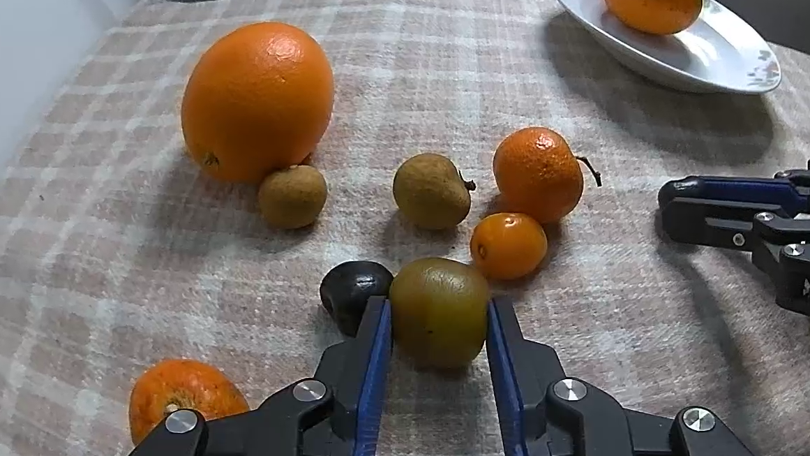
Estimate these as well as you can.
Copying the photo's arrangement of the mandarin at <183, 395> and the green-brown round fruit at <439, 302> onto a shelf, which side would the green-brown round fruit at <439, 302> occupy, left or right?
right
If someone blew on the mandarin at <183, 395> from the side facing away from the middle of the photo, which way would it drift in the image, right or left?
right
